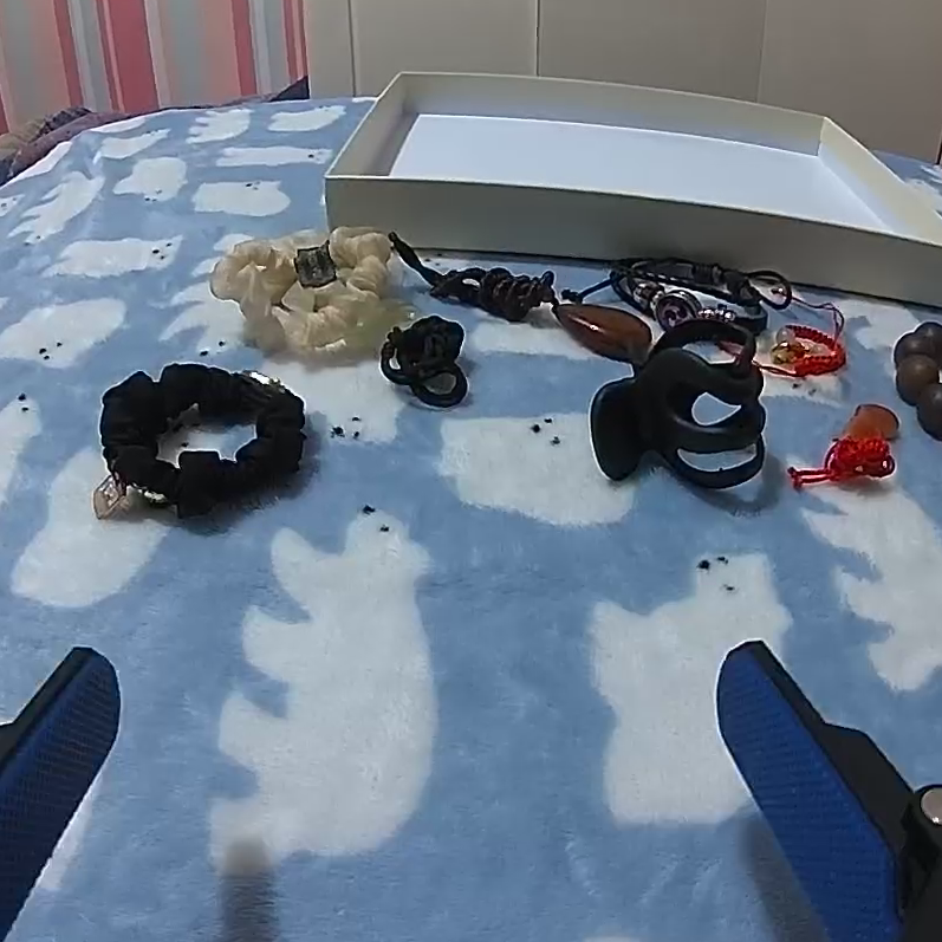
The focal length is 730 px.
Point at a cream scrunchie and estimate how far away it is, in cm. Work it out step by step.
Location: (344, 317)
Edges: (238, 304), (394, 286)
Span in pixels = √((394 - 238)² + (304 - 286)²) = 157 px
True span ≈ 5.7 cm
Distance from the camera = focal length × true span / span in pixels = 730 × 5.7 / 157 = 26.5 cm
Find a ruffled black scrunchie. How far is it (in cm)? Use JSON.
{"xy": [141, 408], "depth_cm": 21.1}
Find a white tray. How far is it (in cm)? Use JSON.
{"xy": [456, 162], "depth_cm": 42.3}
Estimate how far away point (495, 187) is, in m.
0.303
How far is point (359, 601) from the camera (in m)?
0.182
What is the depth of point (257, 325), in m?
0.260
